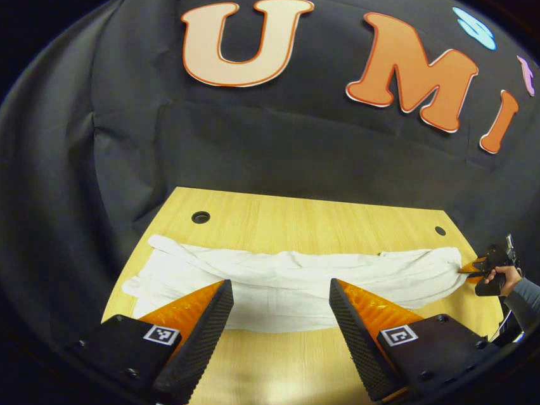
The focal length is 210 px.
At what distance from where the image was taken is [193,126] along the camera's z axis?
0.524m

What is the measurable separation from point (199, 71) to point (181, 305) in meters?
0.544

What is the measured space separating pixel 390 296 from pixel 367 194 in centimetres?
42.2

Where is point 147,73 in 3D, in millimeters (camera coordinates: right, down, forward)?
(-349, -404, 376)

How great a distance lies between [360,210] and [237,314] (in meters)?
0.586

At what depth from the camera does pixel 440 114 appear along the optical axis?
0.372 meters

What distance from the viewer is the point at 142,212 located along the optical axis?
630 millimetres

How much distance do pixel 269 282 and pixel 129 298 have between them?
0.355m

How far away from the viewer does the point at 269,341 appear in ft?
1.029

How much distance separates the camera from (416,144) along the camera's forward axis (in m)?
0.478

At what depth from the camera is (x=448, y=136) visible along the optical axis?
425mm

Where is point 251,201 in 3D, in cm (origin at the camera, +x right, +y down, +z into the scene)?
(-6.4, -0.2, 71.7)

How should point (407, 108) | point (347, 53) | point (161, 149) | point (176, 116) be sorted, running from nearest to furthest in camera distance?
point (347, 53) → point (407, 108) → point (176, 116) → point (161, 149)

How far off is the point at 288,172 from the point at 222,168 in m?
0.218

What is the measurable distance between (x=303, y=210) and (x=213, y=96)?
0.500 metres

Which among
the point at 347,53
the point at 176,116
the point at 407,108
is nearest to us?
the point at 347,53

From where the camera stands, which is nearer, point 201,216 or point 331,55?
point 331,55

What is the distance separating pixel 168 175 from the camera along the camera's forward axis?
26.37 inches

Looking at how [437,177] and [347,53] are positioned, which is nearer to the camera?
[347,53]

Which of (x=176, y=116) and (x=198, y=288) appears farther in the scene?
(x=176, y=116)

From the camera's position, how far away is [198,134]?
1.790 ft

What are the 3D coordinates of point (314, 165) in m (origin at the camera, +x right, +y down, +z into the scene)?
(0.135, -0.129, 0.603)

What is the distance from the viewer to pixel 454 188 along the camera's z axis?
57.9 centimetres
